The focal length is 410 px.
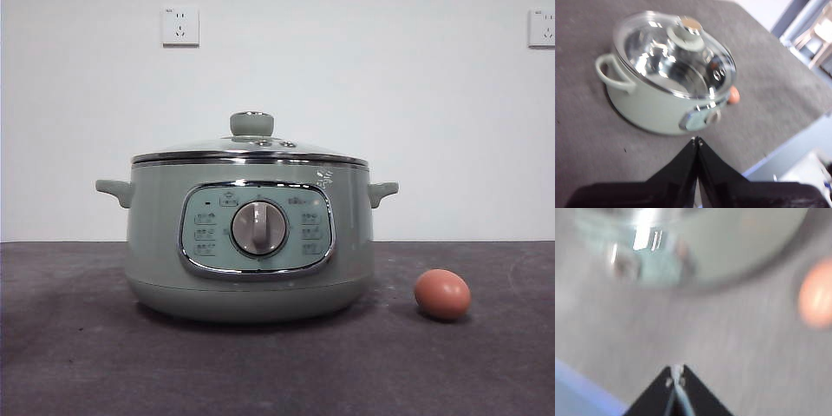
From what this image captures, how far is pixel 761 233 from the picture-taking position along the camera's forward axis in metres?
0.362

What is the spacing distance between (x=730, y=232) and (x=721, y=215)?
0.075 feet

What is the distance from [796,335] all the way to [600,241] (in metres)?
0.199

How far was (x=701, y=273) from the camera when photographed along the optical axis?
0.381 m

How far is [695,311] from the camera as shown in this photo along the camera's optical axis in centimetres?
42.8

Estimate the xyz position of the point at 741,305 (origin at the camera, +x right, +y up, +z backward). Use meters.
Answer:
(0.048, 0.007, -0.415)

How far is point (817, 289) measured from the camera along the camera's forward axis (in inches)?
14.04

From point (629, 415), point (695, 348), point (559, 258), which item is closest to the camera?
point (629, 415)

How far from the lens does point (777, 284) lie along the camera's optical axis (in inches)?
16.27

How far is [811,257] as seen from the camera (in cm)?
41.4

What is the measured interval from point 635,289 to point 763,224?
0.174 meters

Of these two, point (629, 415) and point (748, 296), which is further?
point (748, 296)

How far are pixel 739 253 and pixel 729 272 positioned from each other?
0.025 m

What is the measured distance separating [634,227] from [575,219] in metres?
0.077

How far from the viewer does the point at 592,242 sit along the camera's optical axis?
382 millimetres

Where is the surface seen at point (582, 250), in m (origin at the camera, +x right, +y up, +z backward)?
(-0.141, 0.079, -0.513)

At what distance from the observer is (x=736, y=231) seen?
13.52 inches

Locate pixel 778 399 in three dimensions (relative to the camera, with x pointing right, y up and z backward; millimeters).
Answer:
(74, -76, -366)

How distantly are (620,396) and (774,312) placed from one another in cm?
17.4

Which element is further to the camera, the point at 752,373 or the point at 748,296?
the point at 748,296

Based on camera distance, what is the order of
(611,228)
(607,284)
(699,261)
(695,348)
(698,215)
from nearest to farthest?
(698,215)
(611,228)
(699,261)
(695,348)
(607,284)

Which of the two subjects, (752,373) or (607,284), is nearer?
(752,373)

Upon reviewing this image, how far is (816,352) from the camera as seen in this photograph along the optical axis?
373 millimetres
